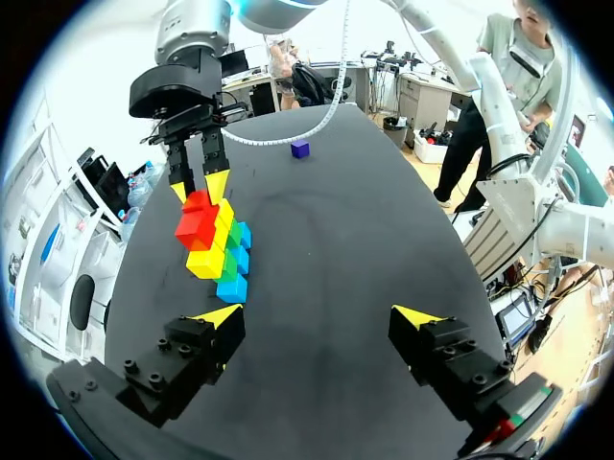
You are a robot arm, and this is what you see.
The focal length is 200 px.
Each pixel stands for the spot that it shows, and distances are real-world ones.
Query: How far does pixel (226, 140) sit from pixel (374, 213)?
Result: around 52.2cm
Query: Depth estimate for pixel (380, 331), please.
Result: around 20.6cm
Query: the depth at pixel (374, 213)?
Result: around 31.5cm
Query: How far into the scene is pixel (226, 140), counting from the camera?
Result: around 55.2cm
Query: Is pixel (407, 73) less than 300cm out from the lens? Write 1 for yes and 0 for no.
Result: 1
